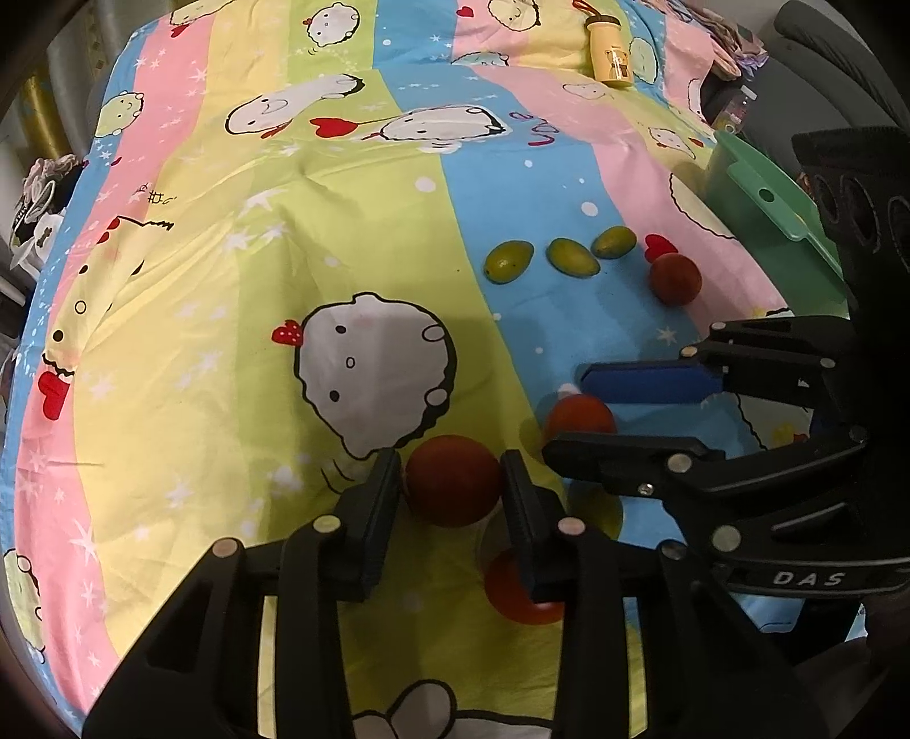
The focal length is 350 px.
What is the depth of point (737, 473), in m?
0.064
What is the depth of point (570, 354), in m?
0.159
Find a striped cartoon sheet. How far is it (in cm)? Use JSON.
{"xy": [267, 301], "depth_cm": 12.6}
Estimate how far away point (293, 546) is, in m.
0.065
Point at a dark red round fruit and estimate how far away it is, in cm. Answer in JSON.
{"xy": [453, 478], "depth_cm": 10.2}
